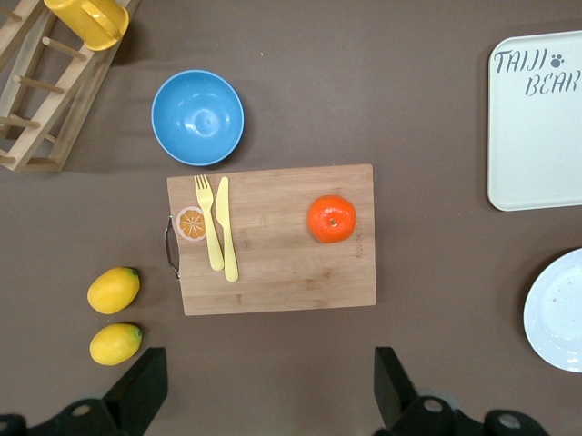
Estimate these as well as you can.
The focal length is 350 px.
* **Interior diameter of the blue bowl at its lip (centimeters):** 12.5
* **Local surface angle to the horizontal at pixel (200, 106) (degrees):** 14
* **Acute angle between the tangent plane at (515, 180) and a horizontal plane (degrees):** 0
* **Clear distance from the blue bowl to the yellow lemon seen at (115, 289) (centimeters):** 20.0
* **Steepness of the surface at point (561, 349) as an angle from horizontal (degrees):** 20
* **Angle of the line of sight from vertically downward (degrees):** 9
